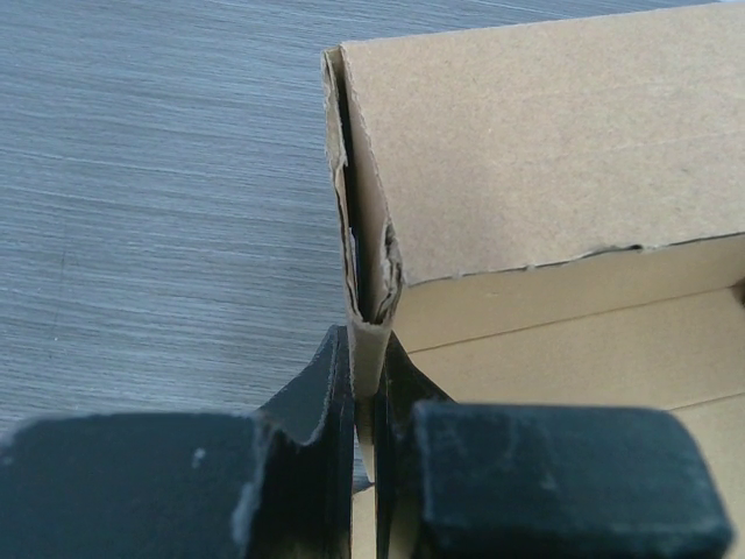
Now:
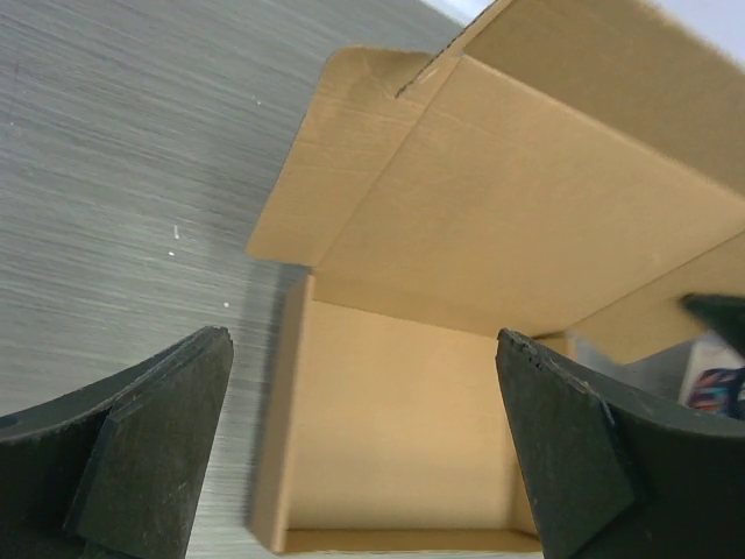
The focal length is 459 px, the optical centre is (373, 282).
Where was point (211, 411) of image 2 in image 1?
on the gripper
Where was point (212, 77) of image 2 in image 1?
[303, 196]
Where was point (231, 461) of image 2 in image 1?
out of view
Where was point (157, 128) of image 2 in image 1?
[234, 295]
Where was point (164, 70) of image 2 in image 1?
[239, 206]
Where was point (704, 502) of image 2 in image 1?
on the gripper
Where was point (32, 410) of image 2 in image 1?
on the gripper
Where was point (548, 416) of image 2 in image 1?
on the gripper
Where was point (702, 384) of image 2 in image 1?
out of view
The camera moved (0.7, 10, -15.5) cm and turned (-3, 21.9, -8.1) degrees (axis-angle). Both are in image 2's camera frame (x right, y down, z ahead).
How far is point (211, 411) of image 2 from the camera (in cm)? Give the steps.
Match in image 1: it moves with the camera, so can't triangulate
Estimated depth: about 13.0 cm
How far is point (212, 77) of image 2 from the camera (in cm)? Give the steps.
Match in image 1: (303, 196)
Lens distortion: small
Corrected for the turn = (303, 196) rotated by (3, -21.9, 8.1) degrees = (118, 132)
Parallax in x = 118 - 212 = -94 px
Pixels from centre = 118 - 373 = -255 px
Depth = (focal length * move right - pixels from centre * move ahead) / parallax = (459 * 0.7 - (-255) * (-15.5)) / (-94) = (321.3 - 3952.5) / (-94) = -3631.2 / (-94) = 38.6 cm
